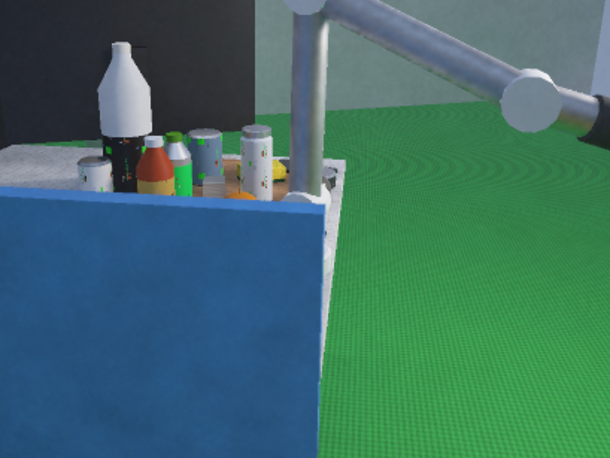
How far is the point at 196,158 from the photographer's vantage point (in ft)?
3.98

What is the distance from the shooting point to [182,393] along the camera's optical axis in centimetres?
46.9

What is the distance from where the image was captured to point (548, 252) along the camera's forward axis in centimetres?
240.6

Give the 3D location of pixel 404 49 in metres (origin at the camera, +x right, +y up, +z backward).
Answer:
(0.121, 0.218, -0.691)

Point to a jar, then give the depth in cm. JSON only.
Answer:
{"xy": [257, 161], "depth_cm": 110.0}

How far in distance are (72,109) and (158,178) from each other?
0.41 meters

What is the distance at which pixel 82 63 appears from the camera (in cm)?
119.9

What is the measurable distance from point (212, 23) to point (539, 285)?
5.017 ft

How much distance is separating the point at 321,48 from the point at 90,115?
692 millimetres

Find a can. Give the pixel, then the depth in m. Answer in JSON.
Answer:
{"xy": [205, 154], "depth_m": 1.206}

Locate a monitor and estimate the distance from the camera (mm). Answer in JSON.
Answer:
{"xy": [163, 35], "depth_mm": 1226}

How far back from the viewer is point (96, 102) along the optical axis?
1.24m

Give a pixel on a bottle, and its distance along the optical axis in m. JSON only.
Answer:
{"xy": [124, 117], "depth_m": 0.985}

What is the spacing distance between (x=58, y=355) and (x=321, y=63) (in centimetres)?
48.3

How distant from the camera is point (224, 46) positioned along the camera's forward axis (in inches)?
50.26

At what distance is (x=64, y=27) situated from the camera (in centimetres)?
116.1

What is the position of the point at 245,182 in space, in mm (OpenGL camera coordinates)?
(-116, 91, -1124)

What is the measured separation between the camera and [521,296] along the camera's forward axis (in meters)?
2.08
